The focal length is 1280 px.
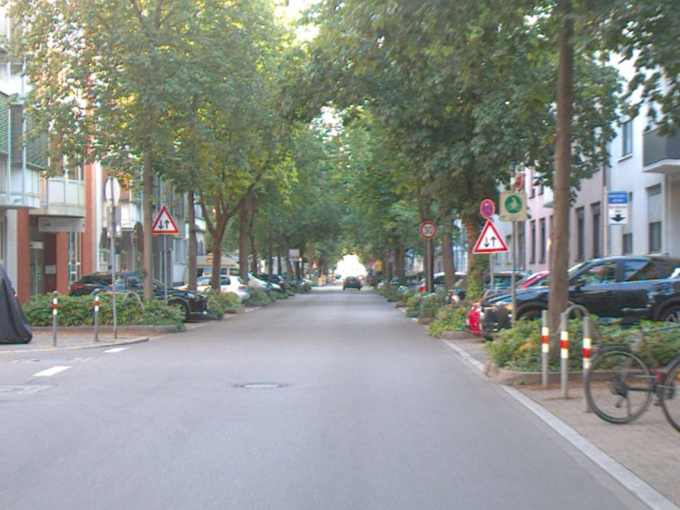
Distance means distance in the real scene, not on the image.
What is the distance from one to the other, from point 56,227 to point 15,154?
841cm

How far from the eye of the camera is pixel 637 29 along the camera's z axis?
14.5 m

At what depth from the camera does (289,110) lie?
3020 cm

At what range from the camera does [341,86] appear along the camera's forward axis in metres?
30.1

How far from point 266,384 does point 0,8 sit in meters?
23.4

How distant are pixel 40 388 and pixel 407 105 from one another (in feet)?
49.4

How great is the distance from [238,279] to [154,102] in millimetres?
31472

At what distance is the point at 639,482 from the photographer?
910 cm

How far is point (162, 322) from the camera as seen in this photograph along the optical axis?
34.0 metres

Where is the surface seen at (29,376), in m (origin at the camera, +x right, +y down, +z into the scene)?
(-4.38, 1.65, 18.60)

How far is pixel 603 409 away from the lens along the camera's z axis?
40.5 ft

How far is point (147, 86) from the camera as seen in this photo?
1359 inches

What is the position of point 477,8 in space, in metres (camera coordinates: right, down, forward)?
(2.05, -3.49, 18.94)

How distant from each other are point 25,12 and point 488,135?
41.7 ft

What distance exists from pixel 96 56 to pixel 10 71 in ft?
20.8

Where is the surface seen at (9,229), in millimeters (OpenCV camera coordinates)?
(-10674, -789, 42685)

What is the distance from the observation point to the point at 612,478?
9.36 meters

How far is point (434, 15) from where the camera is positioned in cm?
1643
